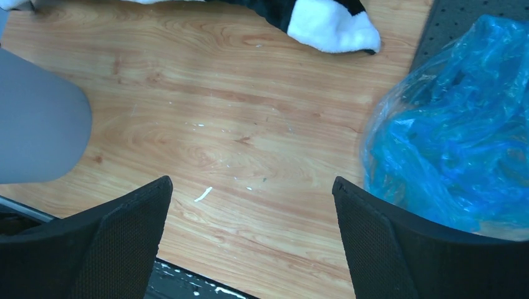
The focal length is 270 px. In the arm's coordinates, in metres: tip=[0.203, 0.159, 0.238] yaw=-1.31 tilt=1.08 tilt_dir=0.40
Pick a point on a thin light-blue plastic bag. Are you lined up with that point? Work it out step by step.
Thin light-blue plastic bag: at (445, 149)
Going straight down, the gripper lands at: (299, 193)
Offset right in the picture ≈ 0.164 m
Offset up in the picture ≈ 0.046 m
Picture right, in the arm's axes = (cos(yaw), sin(yaw)) = (cos(-1.31), sin(-1.31)) = (0.258, -0.966)
Picture up, in the arm's axes = (-sin(yaw), cos(yaw)) = (0.966, 0.258)
Move = offset right · picture right + offset up · picture up = 0.164 · (0.258, -0.966) + 0.046 · (0.966, 0.258) = (0.087, -0.147) m
New position = tip + move = (0.203, 0.159) + (0.087, -0.147) = (0.290, 0.012) m
Length of the move = √(0.087² + (-0.147)²) = 0.171 m
Lined up (within 0.02 m)? 0.171 ≥ 0.02, so no
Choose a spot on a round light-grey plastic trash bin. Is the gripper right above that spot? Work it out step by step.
Round light-grey plastic trash bin: at (45, 106)
Going straight down, the gripper lands at: (299, 193)
Offset right in the picture ≈ -0.364 m
Offset up in the picture ≈ 0.125 m
Picture right, in the arm's axes = (cos(yaw), sin(yaw)) = (cos(-1.31), sin(-1.31)) = (0.258, -0.966)
Picture up, in the arm's axes = (-sin(yaw), cos(yaw)) = (0.966, 0.258)
Move = offset right · picture right + offset up · picture up = -0.364 · (0.258, -0.966) + 0.125 · (0.966, 0.258) = (0.027, 0.384) m
New position = tip + move = (0.203, 0.159) + (0.027, 0.384) = (0.230, 0.543) m
Length of the move = √(0.027² + 0.384²) = 0.385 m
Lined up (within 0.02 m)? 0.385 ≥ 0.02, so no
